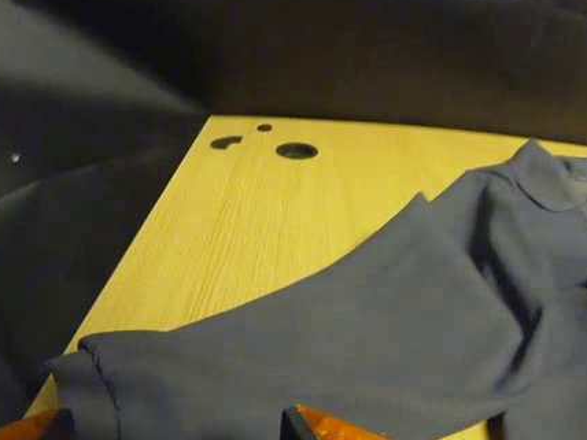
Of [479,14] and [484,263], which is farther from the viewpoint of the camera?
[479,14]

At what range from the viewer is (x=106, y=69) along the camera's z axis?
548mm

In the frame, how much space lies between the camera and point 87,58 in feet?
1.729

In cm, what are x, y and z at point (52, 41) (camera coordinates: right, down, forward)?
(-31.4, -28.5, 49.0)

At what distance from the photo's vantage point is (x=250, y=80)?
613 mm

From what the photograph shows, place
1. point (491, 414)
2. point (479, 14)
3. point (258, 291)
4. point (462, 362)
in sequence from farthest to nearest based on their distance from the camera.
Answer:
1. point (479, 14)
2. point (258, 291)
3. point (462, 362)
4. point (491, 414)

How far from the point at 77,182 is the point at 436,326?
0.529 meters

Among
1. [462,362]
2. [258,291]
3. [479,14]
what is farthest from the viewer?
[479,14]

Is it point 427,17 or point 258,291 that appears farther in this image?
point 427,17

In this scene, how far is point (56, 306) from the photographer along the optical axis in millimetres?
609

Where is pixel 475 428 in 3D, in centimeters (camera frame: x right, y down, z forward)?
(12.4, 14.4, 23.3)

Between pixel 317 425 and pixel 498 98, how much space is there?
650 mm

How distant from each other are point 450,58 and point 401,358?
1.616 feet

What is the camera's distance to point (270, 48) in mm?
570

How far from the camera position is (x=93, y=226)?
2.042 ft

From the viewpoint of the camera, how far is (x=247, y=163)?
1.774 feet

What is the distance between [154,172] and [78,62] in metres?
0.226

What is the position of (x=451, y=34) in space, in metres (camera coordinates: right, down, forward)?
(0.239, -0.285, 0.542)

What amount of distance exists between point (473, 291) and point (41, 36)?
2.000ft

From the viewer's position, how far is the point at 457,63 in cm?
57.7

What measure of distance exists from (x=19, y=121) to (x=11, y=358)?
1.408 feet

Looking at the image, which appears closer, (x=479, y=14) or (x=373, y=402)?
(x=373, y=402)

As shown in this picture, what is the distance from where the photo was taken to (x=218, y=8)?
1.692 feet
